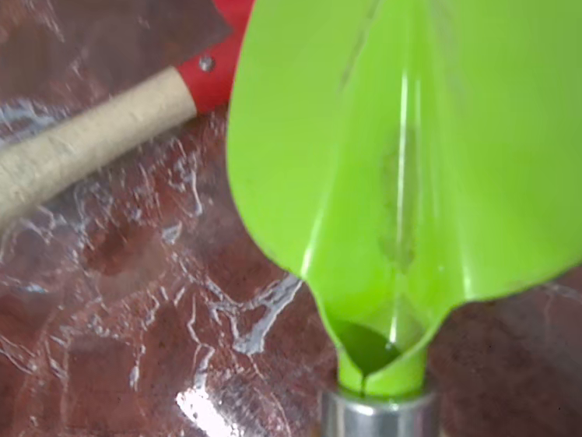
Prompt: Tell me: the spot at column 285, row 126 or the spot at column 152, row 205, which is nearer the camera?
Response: That's the spot at column 285, row 126.

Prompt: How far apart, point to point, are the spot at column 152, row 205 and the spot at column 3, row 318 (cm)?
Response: 7.4 cm or so.

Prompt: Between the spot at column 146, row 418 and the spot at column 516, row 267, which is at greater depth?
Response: The spot at column 146, row 418 lies farther out.

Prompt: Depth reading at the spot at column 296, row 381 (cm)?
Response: Around 18.8 cm.

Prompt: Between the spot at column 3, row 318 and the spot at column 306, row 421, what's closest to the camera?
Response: Closer: the spot at column 306, row 421

